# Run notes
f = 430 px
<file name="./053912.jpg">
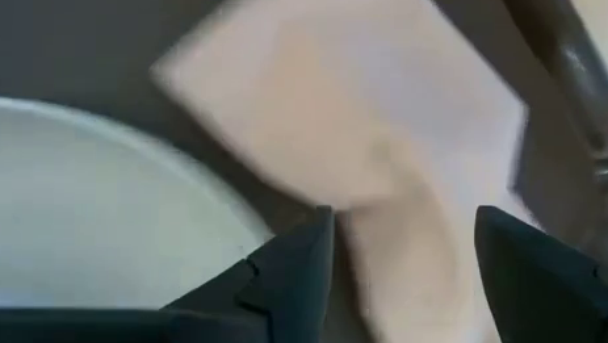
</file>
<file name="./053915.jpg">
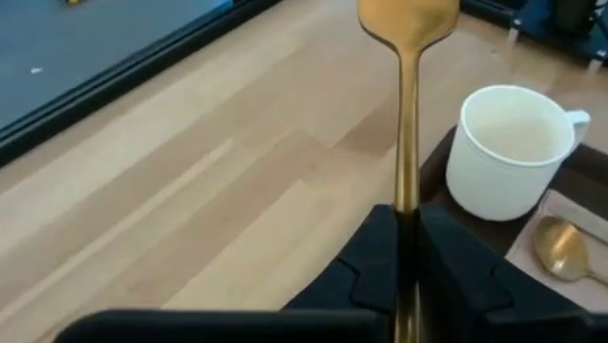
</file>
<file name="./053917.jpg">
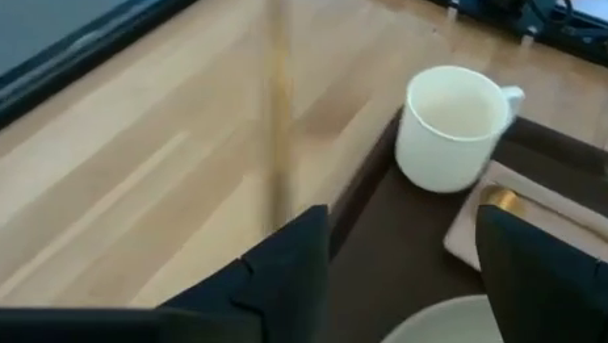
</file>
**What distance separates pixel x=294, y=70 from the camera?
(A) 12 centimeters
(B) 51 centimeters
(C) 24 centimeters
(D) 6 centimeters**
(B)

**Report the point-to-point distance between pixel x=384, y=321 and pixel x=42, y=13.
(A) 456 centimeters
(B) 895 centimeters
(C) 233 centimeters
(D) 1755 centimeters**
(C)

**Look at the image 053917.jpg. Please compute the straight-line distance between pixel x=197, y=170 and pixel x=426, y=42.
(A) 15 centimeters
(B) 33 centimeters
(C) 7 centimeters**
(B)

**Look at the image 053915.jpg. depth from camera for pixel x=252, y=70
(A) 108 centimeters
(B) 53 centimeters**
(B)

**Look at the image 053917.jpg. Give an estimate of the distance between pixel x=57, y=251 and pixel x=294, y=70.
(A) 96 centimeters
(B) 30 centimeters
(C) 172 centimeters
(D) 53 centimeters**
(B)

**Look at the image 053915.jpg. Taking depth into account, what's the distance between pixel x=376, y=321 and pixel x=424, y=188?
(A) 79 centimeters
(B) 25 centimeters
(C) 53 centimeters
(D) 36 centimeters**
(D)

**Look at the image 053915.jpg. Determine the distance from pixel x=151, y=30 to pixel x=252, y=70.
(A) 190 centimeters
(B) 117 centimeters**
(A)

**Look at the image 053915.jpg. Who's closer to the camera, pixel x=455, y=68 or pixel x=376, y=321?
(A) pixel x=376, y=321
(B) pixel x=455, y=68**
(A)

